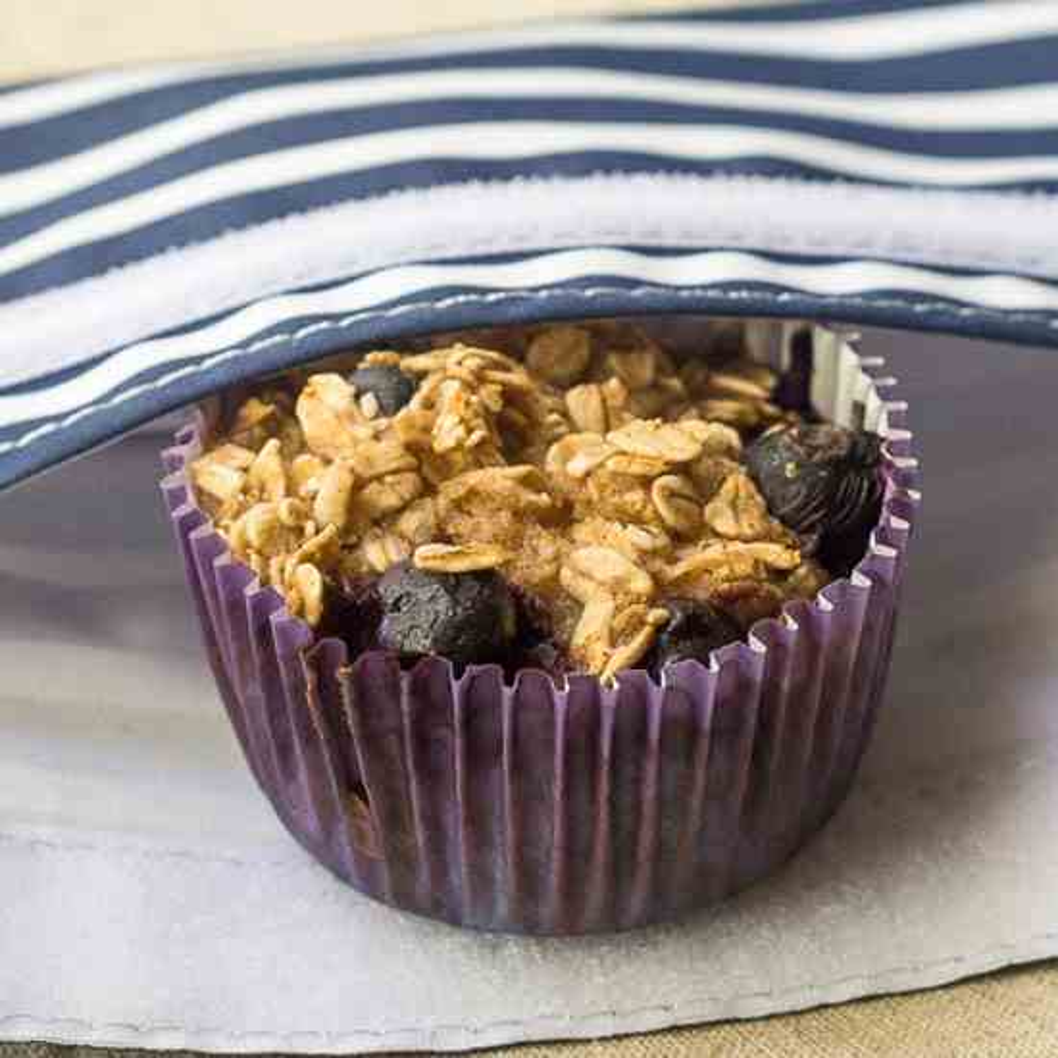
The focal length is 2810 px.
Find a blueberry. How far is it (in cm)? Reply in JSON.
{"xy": [822, 485], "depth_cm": 26.6}
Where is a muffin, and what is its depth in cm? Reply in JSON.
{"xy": [553, 610], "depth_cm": 25.8}
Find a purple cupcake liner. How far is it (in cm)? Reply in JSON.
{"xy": [554, 751], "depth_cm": 25.0}
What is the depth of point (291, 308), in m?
0.268
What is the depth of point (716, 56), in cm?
30.1
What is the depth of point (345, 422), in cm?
26.8
